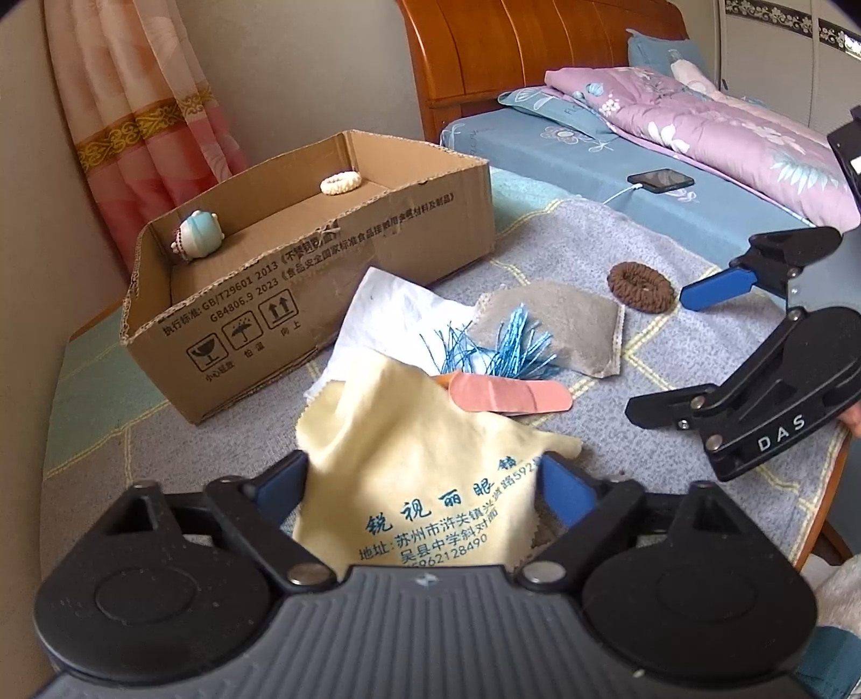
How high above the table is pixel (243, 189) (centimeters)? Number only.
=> 5.0
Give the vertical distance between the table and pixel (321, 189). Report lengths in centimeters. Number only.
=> 1.6
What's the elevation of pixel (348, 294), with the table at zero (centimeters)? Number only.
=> 3.0
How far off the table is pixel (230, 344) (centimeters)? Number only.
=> 4.0
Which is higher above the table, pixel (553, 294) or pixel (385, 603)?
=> pixel (385, 603)
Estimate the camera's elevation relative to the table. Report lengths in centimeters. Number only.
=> 16.9
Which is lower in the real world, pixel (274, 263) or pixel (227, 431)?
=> pixel (227, 431)
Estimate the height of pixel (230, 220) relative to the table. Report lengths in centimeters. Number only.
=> 2.5
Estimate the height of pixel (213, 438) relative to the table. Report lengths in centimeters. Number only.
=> 0.0
